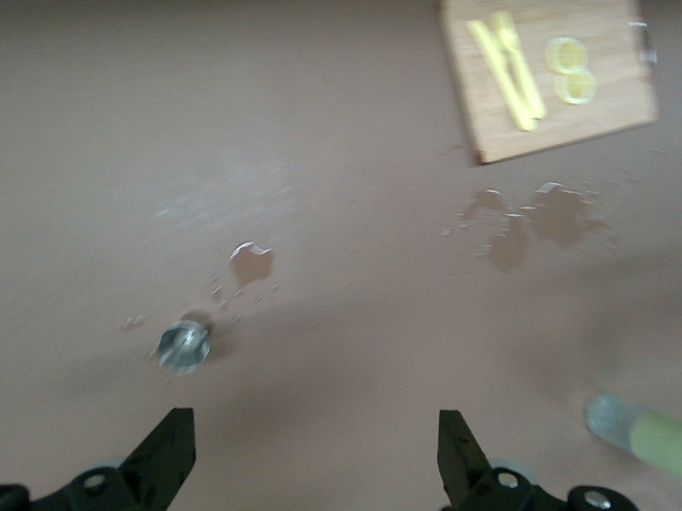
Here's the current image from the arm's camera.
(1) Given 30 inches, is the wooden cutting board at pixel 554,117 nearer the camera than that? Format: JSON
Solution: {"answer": true}
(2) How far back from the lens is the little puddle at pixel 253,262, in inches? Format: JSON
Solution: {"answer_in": 20.9}
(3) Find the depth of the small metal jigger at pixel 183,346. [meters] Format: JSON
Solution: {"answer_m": 0.506}
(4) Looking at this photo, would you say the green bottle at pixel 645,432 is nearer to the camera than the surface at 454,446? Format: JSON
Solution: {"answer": false}
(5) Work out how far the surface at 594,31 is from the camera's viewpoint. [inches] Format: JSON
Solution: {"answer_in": 24.6}
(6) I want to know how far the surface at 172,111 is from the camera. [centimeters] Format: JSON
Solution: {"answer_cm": 50.2}
